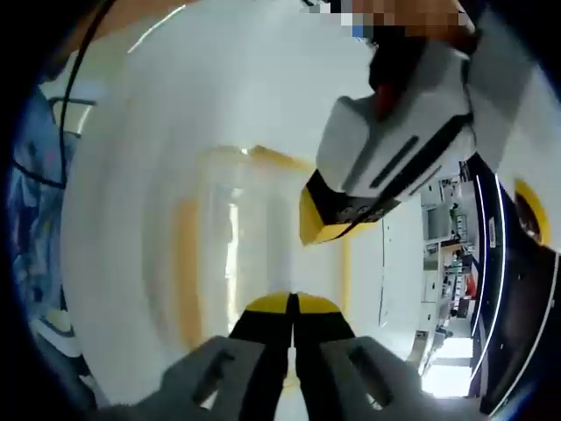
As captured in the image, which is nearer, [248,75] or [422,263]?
[248,75]

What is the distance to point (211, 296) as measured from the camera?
158 millimetres

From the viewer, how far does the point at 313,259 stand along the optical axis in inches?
9.93

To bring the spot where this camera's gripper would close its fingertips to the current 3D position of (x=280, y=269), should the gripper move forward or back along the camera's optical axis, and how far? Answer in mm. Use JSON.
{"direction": "forward", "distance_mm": 88}

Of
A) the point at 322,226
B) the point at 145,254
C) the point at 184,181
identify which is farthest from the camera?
the point at 184,181

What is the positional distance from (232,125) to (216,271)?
166 millimetres

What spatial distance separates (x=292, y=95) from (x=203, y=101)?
16.2 cm

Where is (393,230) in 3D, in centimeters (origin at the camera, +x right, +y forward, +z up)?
(29.0, 46.8, -5.0)

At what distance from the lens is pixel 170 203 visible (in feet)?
0.478

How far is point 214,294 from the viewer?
6.31 inches

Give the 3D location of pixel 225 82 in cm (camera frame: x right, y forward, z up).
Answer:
(-8.9, 19.3, 17.6)

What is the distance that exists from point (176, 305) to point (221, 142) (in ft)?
0.581

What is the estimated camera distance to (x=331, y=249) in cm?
28.1

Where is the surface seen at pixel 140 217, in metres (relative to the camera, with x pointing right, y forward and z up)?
(-0.135, 0.125, -0.005)

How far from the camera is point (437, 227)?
155.8 centimetres

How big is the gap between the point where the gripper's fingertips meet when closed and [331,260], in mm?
160

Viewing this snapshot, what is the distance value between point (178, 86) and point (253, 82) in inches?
4.59

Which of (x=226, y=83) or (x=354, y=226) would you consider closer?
(x=354, y=226)

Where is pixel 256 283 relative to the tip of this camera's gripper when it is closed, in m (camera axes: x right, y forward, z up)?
(-0.050, 0.065, -0.024)

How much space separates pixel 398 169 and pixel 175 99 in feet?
0.737

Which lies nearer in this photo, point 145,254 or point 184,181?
point 145,254

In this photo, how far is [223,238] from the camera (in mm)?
177

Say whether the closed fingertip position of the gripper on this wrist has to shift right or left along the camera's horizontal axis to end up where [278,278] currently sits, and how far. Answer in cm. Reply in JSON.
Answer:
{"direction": "left", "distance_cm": 2.7}

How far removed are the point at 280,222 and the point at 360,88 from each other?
60.0 centimetres

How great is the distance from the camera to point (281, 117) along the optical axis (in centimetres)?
25.0

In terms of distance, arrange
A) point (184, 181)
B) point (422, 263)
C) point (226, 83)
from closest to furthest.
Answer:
point (184, 181), point (226, 83), point (422, 263)

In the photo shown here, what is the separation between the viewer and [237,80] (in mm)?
205
